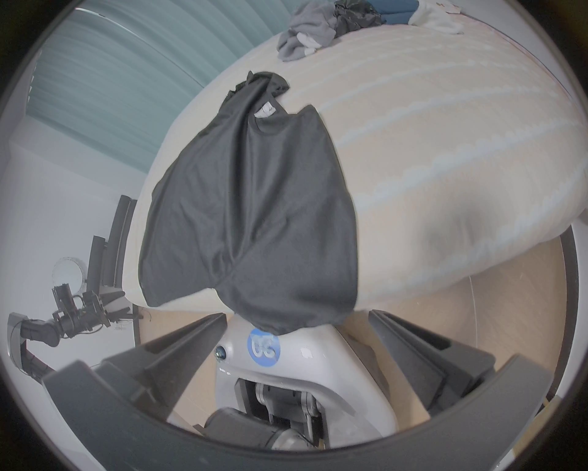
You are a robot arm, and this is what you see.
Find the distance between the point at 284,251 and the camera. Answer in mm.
150 millimeters
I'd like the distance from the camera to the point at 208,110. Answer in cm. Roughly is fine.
44 centimeters
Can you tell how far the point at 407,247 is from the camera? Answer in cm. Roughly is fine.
11 centimeters
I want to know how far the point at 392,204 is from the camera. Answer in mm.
114 millimeters
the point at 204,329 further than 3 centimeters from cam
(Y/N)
Y
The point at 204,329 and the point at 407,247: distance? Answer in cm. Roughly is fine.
14 centimeters
